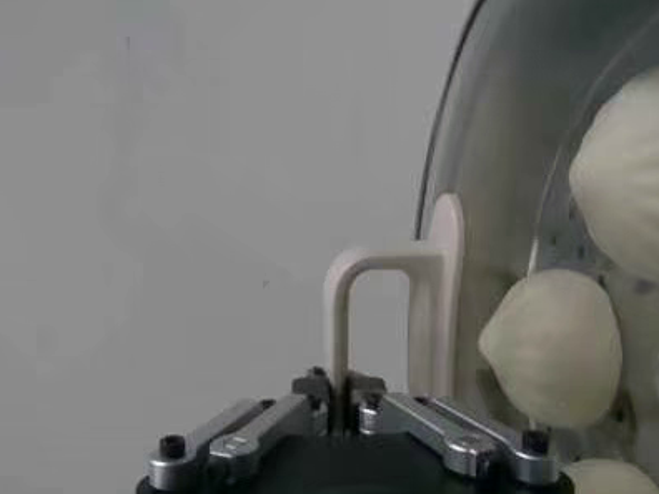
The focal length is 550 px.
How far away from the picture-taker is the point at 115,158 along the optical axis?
0.518 meters

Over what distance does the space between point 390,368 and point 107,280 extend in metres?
0.299

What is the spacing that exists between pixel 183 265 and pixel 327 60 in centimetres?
24.1

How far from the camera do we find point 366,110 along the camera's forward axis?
0.532 meters

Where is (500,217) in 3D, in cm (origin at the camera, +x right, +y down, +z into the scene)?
(9.5, -1.7, 30.9)

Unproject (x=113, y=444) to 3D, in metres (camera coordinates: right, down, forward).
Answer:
(-0.225, 0.206, 0.556)

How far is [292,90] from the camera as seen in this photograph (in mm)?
523

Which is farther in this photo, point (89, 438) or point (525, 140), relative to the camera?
point (89, 438)

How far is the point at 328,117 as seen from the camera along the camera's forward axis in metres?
0.529

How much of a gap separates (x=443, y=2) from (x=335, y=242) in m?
0.252

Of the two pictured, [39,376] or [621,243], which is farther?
[39,376]

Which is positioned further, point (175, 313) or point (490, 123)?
point (175, 313)

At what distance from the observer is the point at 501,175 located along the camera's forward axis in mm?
300

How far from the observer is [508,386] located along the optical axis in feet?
0.894

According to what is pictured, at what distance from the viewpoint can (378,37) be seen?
525 mm

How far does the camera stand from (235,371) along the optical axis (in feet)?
1.817

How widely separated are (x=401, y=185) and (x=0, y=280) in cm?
40.9
